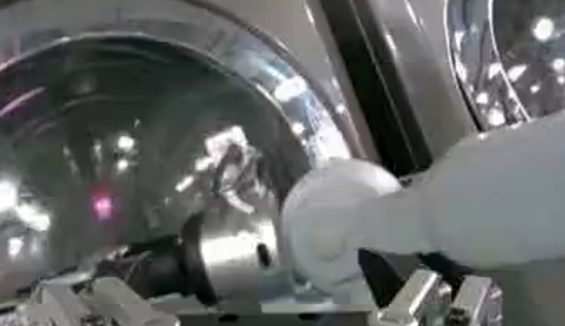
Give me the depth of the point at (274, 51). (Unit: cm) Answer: The point at (274, 51) sits about 66.9 centimetres away.
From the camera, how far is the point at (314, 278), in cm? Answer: Looks like 38.8 centimetres.
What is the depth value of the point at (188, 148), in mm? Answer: About 626 millimetres.
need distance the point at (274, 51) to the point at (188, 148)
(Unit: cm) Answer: ~16.0 centimetres
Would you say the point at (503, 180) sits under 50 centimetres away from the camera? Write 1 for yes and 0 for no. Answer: 1
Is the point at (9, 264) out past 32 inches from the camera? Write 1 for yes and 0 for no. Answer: 0
